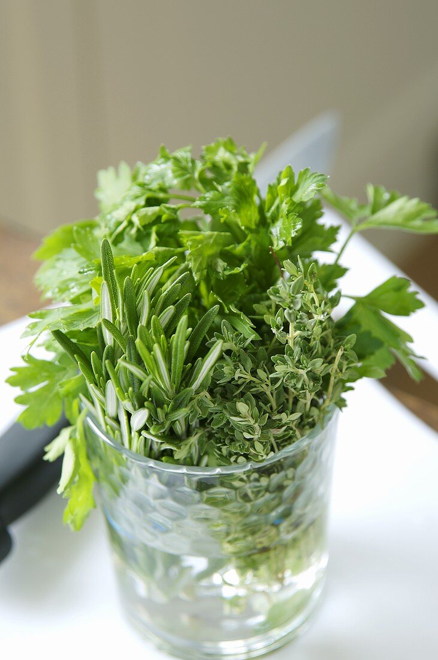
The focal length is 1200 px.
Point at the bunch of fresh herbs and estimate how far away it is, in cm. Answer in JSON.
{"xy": [206, 312], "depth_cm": 36.2}
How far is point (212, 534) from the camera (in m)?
0.40
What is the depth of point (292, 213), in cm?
37.5
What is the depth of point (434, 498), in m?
0.51
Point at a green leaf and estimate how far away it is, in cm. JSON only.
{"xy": [79, 481], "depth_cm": 41.7}
